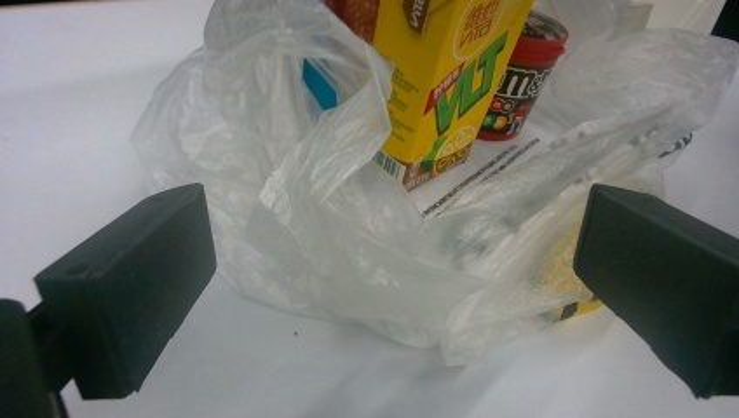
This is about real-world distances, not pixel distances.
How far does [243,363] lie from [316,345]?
2.8 cm

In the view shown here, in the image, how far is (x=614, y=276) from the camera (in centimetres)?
7.9

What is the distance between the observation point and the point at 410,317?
14.5 centimetres

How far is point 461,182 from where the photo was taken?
0.762ft

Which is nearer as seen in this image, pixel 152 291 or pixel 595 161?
pixel 152 291

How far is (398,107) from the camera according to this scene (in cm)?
18.3

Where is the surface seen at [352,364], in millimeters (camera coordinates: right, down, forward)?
(-7, 61, 148)

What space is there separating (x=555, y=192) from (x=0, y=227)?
24.6cm

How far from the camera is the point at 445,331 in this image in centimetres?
14.5

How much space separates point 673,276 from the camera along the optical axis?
66 millimetres

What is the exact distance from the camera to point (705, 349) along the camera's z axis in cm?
6.2

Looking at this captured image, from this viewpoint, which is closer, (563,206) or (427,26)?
(427,26)

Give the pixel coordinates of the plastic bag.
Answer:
(349, 253)

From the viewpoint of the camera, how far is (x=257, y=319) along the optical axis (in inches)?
6.12

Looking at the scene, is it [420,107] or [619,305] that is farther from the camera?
[420,107]

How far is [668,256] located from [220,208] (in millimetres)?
173

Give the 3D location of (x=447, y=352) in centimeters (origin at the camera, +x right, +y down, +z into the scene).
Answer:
(2.9, 5.5, 14.4)
